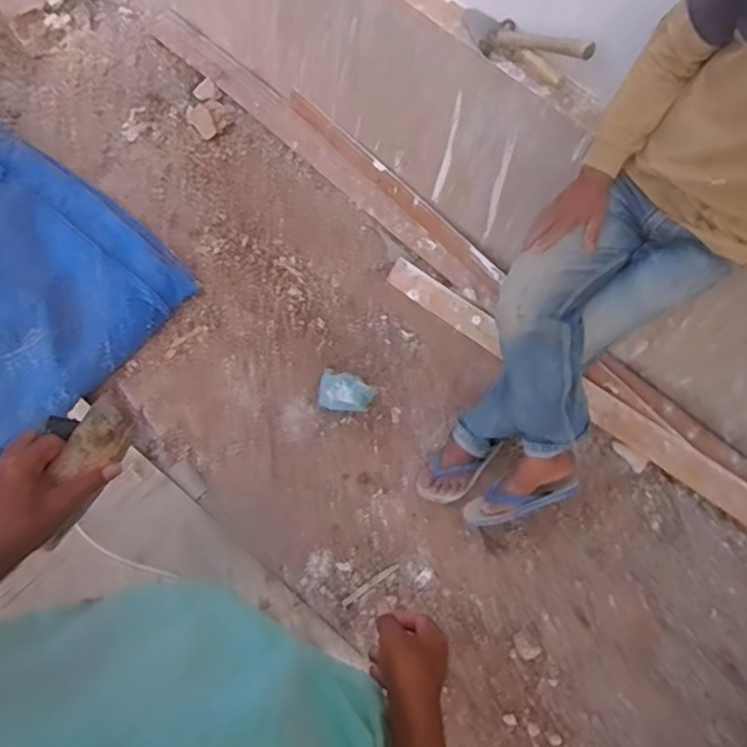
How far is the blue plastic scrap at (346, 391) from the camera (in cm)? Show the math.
Opposite edges: (317, 391), (375, 391)
True size across the view ≈ 14.9 cm
Size in pixels = 375 - 317 = 58 px
Focal length ≈ 640 px
Depth = focal length · true size / size in pixels = 640 · 14.9 / 58 = 164.4 cm
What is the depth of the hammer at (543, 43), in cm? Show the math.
Opposite edges: (478, 42), (595, 46)
True size across the view ≈ 25.3 cm
Size in pixels = √((595 - 478)² + (46 - 42)²) = 117 px
Depth = focal length · true size / size in pixels = 640 · 25.3 / 117 = 138.4 cm
